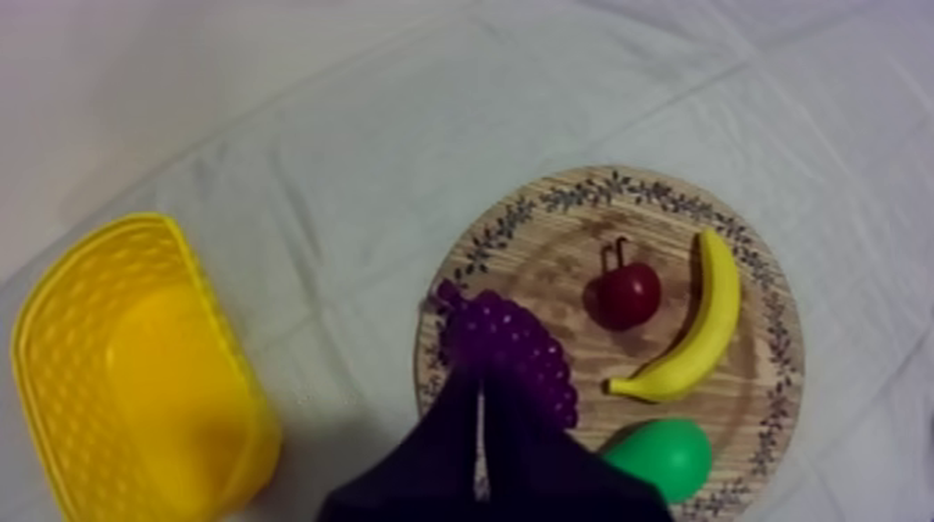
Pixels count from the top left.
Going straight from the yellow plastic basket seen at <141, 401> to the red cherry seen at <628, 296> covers 0.422 m.
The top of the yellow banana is 0.042 m above the table.
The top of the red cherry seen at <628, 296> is 0.049 m above the table.
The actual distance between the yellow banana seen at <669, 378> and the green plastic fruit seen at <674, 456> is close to 0.064 m.
